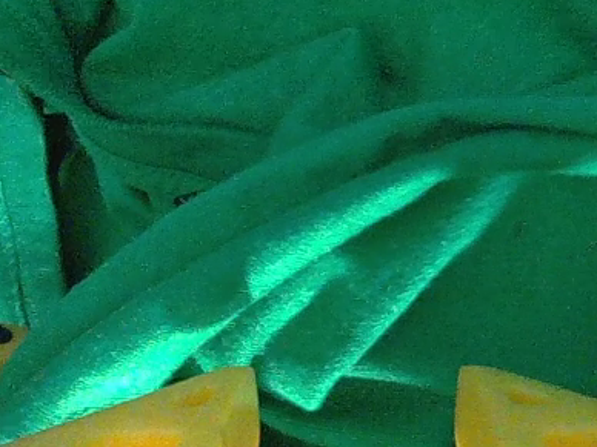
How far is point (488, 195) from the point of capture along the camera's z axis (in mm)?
109

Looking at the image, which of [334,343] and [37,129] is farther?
[37,129]

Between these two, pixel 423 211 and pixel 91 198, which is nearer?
pixel 423 211

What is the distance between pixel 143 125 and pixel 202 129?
15mm

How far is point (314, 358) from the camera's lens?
0.385 ft

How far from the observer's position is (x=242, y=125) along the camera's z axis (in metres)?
0.144

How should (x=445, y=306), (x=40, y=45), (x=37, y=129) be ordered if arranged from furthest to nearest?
(x=37, y=129) → (x=40, y=45) → (x=445, y=306)

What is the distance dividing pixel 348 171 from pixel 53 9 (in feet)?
0.340

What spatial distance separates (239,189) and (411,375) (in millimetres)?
51

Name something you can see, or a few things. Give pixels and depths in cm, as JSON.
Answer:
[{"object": "wrinkled t-shirt", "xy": [437, 106], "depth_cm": 10.2}]

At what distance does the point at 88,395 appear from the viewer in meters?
0.105

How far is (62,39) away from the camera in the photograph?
0.157 m

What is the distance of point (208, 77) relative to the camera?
0.150 meters

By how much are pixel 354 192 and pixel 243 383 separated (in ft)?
0.115

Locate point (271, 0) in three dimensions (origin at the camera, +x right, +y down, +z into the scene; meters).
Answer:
(-0.007, -0.056, 0.147)

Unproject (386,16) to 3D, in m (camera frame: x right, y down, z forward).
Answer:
(0.021, -0.049, 0.138)

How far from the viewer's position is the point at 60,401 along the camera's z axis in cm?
10.6

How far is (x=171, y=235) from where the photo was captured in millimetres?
110
